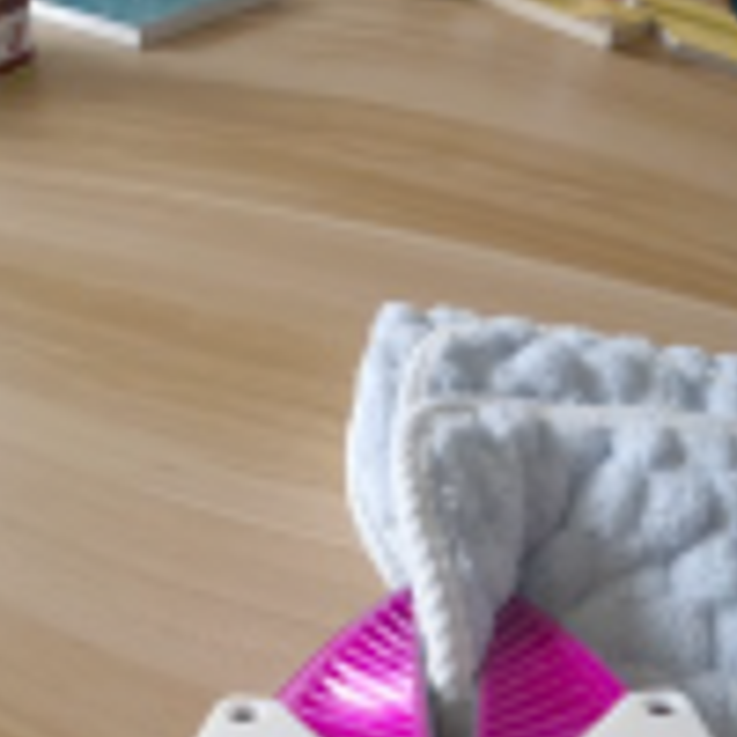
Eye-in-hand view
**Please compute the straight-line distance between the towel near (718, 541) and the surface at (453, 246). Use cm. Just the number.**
19.8

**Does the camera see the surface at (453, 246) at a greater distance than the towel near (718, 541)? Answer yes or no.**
Yes

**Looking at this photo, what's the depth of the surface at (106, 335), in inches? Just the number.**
10.5

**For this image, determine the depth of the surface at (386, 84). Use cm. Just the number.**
44.8

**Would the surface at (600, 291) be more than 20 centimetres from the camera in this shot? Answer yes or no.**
Yes

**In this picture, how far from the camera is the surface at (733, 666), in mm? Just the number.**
148

